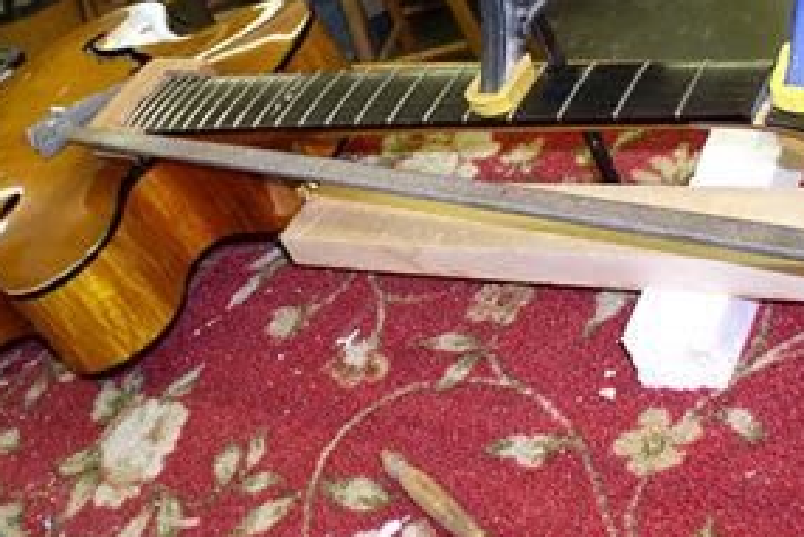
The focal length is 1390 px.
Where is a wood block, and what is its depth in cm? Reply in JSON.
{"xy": [707, 316], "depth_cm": 83.7}
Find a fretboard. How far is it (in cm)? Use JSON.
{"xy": [445, 96], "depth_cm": 90.9}
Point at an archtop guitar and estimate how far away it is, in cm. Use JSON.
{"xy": [268, 85], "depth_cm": 105.1}
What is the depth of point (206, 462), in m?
0.97
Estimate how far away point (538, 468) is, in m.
0.84
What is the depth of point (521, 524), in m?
0.82
